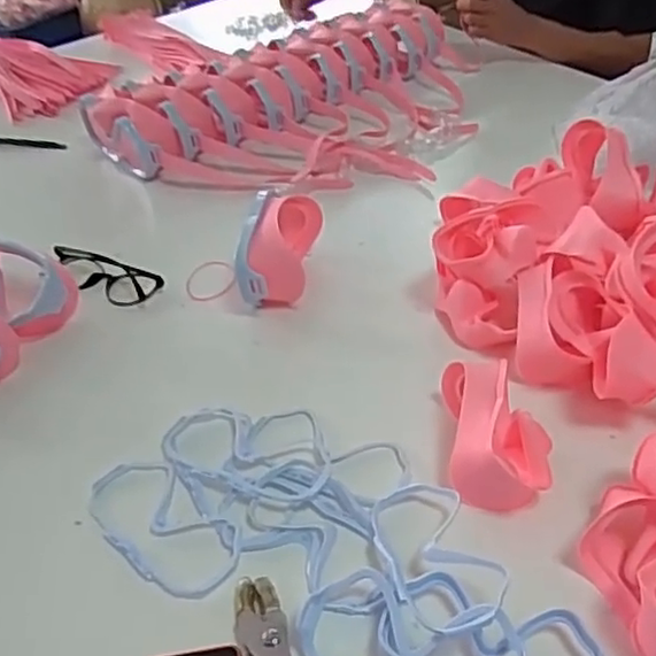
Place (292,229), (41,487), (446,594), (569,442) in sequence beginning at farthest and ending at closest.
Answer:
(292,229), (41,487), (569,442), (446,594)

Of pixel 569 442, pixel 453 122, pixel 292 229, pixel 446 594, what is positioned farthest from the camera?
pixel 453 122

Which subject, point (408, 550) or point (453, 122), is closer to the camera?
point (408, 550)

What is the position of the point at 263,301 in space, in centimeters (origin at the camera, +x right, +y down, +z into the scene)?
(-6.5, -2.5, 77.6)

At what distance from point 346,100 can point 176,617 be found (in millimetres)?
769

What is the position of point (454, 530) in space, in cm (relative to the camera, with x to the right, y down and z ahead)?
(10.0, 16.0, 54.8)

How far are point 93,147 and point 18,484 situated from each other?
0.550 metres

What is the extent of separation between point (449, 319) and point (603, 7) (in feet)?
2.969

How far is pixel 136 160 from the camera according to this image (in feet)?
3.238

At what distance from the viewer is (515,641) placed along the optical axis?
435 millimetres

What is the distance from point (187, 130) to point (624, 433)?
0.676 m

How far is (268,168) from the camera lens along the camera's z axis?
1.050 meters

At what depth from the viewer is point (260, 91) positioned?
1.041 metres

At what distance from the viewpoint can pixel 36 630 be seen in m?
0.645

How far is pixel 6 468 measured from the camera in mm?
689

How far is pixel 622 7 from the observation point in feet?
4.302

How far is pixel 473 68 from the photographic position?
1.278 meters

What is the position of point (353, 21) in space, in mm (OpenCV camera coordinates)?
(45, -472, 1200)

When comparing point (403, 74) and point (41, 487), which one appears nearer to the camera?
point (41, 487)

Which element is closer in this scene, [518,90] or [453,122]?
[453,122]

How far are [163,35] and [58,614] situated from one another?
101.3 cm

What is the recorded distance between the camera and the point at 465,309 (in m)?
0.718

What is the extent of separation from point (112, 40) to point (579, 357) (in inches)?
41.41
